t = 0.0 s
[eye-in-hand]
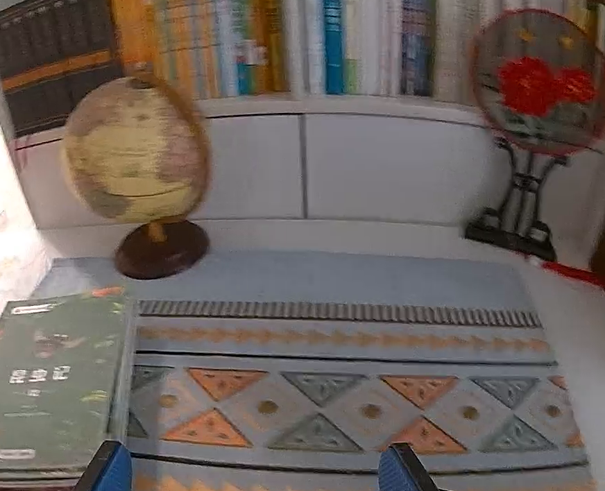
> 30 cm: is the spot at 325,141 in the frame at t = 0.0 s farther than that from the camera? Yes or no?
yes
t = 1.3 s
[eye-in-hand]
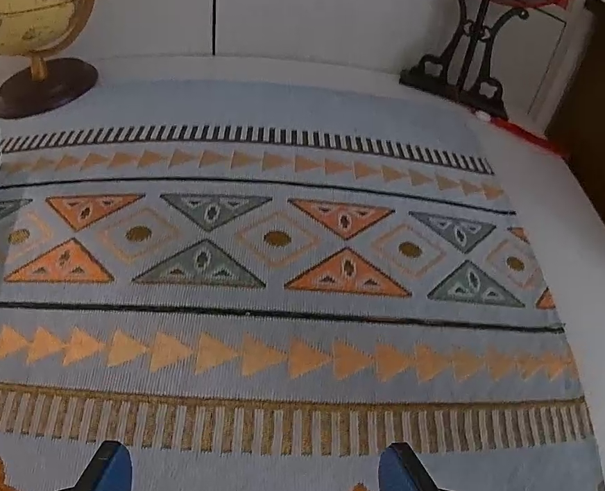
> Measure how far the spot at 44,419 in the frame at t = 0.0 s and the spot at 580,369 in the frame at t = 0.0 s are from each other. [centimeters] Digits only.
56.0
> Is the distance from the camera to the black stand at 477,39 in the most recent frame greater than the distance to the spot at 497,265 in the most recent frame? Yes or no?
yes
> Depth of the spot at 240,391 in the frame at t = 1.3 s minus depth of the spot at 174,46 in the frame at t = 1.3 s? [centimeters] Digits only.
-30.5
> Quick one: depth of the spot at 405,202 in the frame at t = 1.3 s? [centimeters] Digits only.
35.6
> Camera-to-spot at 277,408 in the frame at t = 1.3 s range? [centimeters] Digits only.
21.7
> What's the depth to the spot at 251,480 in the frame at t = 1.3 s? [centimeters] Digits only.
18.8
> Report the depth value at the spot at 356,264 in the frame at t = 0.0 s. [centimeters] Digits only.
56.9
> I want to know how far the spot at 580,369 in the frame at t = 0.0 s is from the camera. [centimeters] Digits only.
41.0
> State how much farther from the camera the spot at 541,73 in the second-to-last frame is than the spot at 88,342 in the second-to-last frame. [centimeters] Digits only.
11.1
